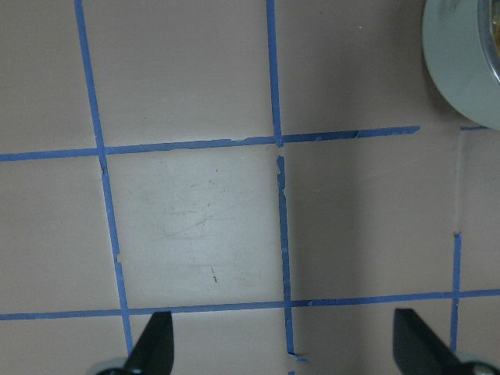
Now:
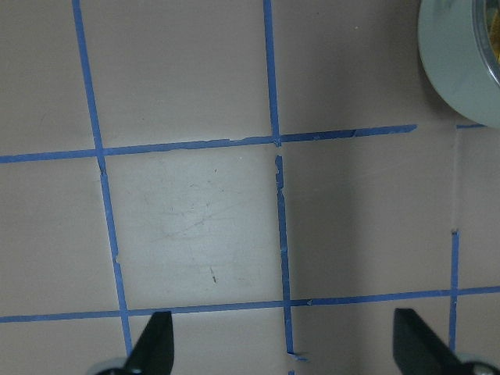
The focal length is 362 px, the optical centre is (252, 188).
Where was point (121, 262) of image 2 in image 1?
[122, 261]
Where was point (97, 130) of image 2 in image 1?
[98, 129]
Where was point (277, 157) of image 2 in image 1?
[279, 157]
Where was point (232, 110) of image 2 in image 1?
[234, 110]
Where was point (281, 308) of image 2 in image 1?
[282, 308]
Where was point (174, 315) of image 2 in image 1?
[174, 314]
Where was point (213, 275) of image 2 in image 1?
[214, 275]
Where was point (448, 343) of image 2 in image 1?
[448, 344]
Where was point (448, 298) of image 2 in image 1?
[450, 300]
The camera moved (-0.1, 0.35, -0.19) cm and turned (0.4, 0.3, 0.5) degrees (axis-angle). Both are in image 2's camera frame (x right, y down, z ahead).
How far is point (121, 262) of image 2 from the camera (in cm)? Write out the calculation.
Match in image 1: (122, 261)
Lens distortion: small
Corrected for the turn = (122, 261) rotated by (-0.4, -0.3, -0.5) degrees = (120, 265)
Parallax in y = 265 − 262 = 3 px, too small to triangulate
Depth by eye ≈ 52.1 cm
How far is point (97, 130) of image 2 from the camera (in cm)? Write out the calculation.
Match in image 1: (98, 129)
Lens distortion: small
Corrected for the turn = (98, 129) rotated by (-0.4, -0.3, -0.5) degrees = (95, 133)
Parallax in y = 133 − 130 = 3 px, too small to triangulate
Depth by eye ≈ 48.4 cm
